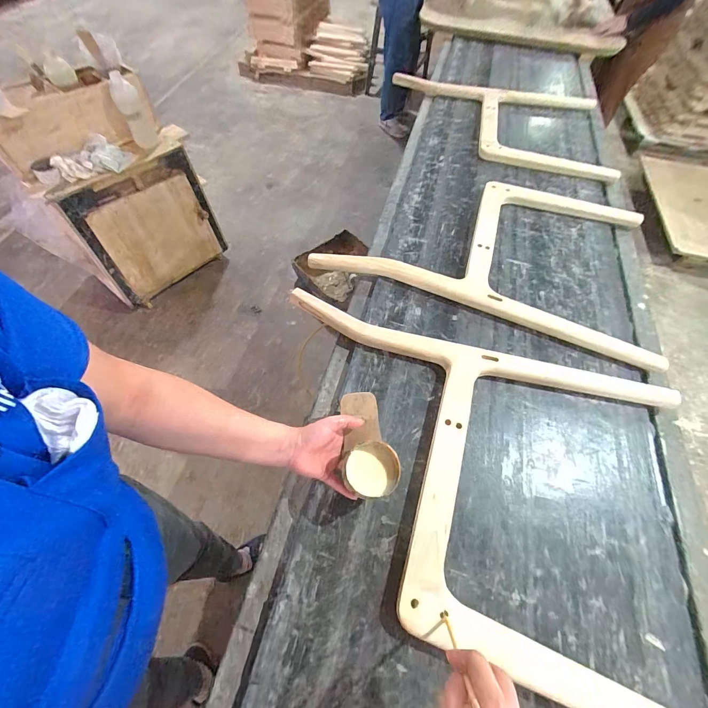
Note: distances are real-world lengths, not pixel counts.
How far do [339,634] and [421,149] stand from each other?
126.6 cm

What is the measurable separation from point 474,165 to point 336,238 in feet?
2.553

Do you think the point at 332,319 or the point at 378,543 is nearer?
the point at 378,543

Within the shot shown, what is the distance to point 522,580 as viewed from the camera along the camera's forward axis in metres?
0.491

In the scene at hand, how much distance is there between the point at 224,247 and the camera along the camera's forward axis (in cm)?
164.4

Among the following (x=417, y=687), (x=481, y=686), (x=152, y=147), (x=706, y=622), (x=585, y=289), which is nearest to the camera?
(x=481, y=686)

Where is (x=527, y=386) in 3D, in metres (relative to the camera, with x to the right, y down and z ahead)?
(0.347, 0.065, 0.664)

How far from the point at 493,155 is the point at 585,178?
29.4 centimetres

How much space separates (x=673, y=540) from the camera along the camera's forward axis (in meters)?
0.530

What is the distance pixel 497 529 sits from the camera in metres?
0.529

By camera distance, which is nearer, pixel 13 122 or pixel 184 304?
pixel 13 122

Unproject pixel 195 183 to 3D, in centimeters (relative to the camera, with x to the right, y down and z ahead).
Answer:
(-63.1, -67.8, 132.1)

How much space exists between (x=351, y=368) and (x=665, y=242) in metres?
2.242

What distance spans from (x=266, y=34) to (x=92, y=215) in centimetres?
151.9

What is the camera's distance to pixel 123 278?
132.3cm

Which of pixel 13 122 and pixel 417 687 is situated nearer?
pixel 417 687

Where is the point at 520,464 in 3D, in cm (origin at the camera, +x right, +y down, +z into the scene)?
(29.3, 19.5, 58.6)

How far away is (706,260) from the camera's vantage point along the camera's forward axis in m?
1.812

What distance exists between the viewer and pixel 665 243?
187.8 cm

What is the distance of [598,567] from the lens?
0.505 metres

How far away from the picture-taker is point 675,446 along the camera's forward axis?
2.036 feet

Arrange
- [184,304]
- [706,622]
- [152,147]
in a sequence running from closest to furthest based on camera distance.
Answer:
[706,622] < [152,147] < [184,304]

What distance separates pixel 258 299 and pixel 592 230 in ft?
4.400
